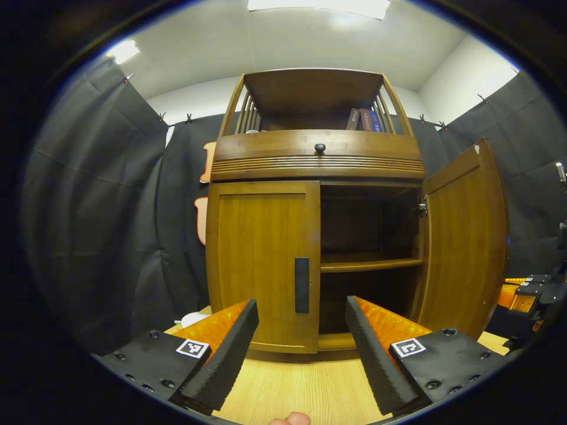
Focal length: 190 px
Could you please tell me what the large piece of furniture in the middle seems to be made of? It seems to be made of wood.
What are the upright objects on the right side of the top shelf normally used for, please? Reading
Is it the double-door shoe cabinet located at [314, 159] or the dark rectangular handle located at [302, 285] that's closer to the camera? The dark rectangular handle.
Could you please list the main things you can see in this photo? A brown cabinet with one door open, a few books, dark curtains, ceiling lights, a pale tabletop and two gripper fingers are in view.
